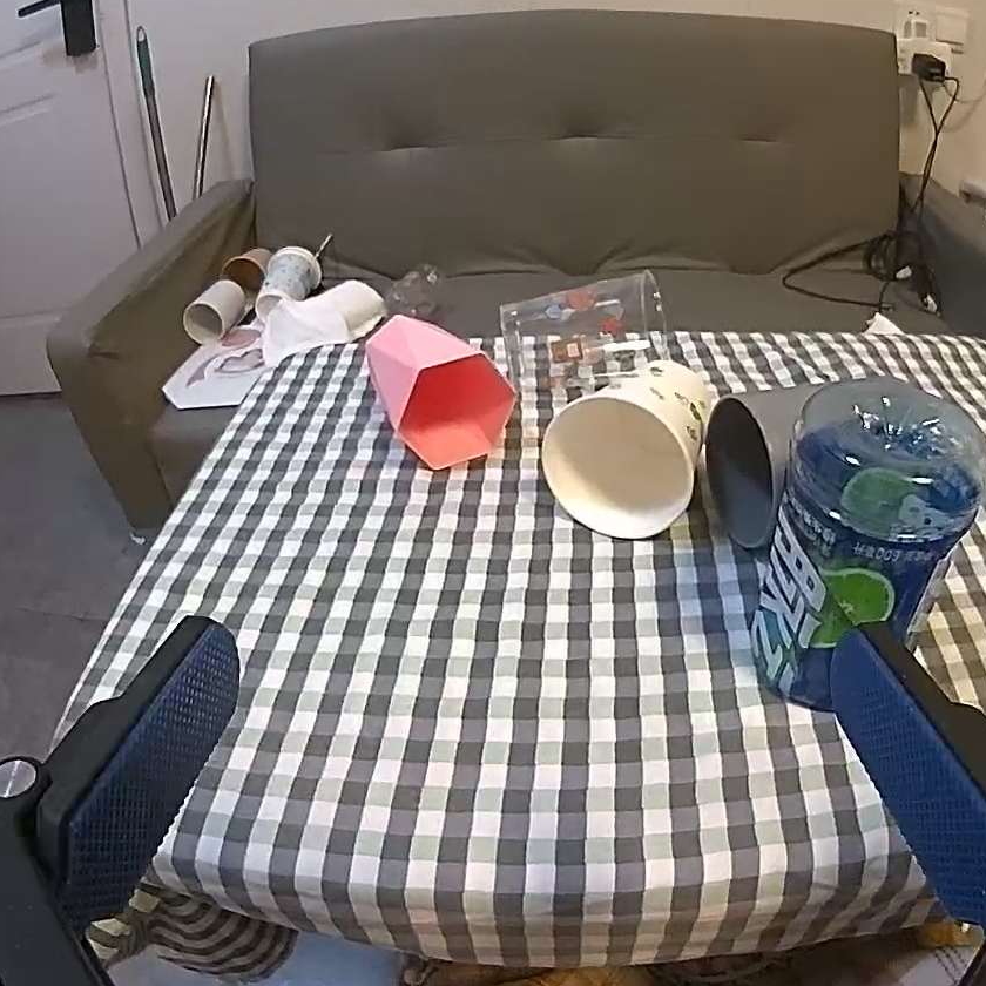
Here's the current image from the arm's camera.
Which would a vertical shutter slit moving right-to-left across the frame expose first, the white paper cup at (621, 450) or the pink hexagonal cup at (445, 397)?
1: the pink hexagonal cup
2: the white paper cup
2
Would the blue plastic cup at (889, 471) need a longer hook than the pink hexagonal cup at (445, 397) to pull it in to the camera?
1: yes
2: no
2
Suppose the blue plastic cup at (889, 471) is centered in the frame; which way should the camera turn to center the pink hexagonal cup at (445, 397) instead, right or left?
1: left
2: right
1
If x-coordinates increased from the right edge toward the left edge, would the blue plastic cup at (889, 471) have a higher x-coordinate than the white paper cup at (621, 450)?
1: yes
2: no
2
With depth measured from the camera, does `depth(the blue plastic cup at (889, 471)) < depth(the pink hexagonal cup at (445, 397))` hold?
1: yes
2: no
1
